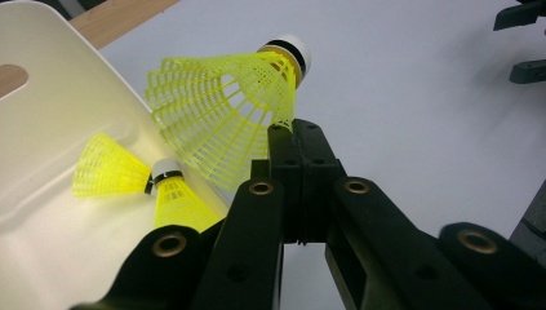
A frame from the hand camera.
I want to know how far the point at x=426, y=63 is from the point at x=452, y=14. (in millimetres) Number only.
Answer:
114
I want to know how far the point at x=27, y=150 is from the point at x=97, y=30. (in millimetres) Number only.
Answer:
204
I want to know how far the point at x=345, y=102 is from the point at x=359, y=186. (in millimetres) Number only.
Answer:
286
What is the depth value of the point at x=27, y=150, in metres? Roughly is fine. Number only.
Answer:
0.27
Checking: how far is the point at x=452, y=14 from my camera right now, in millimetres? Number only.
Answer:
419
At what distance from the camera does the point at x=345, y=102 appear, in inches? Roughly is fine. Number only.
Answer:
14
